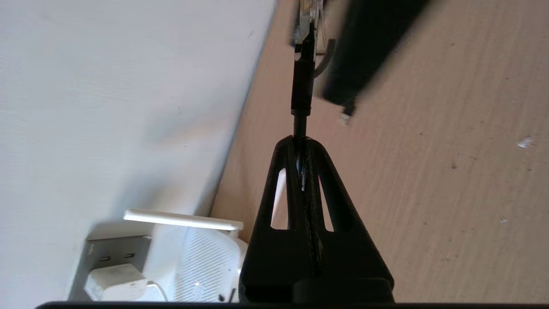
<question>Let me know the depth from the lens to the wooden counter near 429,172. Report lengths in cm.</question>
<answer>35.1</answer>
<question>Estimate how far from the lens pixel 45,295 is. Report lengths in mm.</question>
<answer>333</answer>
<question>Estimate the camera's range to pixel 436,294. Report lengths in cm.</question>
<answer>31.7</answer>
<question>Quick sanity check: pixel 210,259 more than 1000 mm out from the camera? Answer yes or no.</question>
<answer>no</answer>
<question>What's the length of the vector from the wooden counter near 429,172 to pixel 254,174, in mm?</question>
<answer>282</answer>
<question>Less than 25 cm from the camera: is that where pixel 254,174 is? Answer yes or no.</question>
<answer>no</answer>
